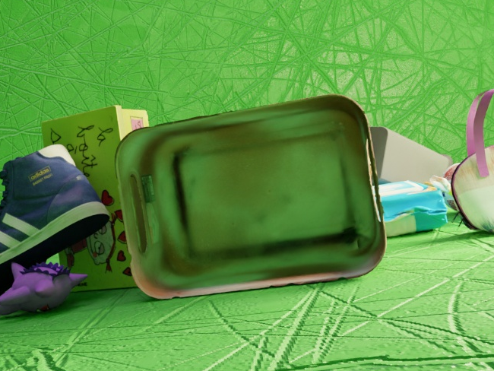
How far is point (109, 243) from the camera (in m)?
0.839
